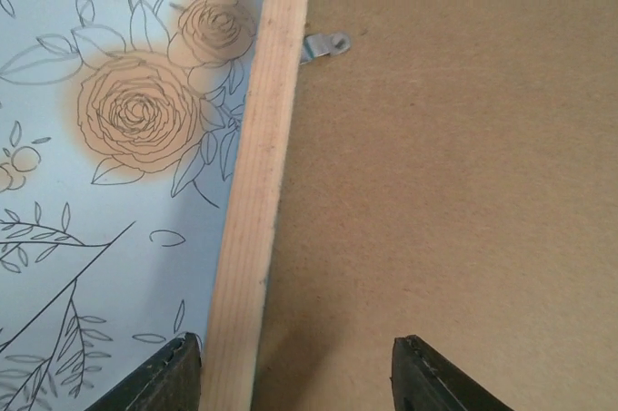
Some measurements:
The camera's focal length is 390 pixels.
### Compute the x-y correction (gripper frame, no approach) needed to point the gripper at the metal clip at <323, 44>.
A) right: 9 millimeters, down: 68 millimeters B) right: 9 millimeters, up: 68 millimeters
B

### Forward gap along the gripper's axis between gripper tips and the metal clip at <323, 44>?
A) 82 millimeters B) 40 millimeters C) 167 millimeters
A

